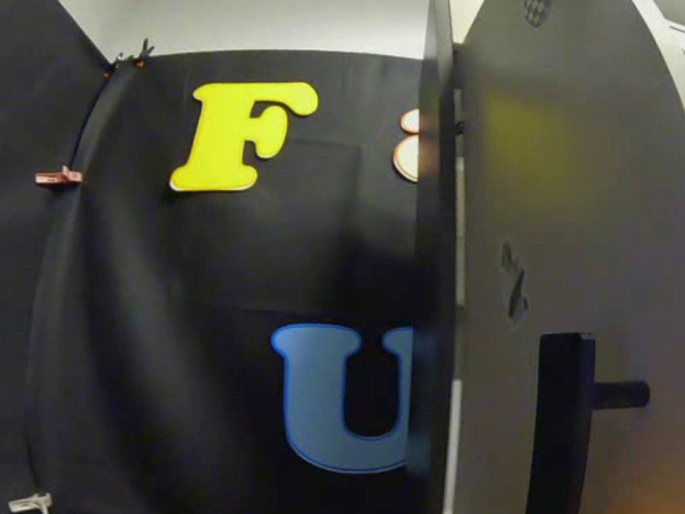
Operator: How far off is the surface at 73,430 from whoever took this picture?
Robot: 26.4 inches
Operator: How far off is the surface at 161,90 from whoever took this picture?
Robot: 35.5 inches
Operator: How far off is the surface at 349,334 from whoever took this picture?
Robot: 30.0 inches
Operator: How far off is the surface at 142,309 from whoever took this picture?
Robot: 29.9 inches
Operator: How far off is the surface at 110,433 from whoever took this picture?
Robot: 27.0 inches
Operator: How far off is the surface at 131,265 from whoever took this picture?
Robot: 30.7 inches
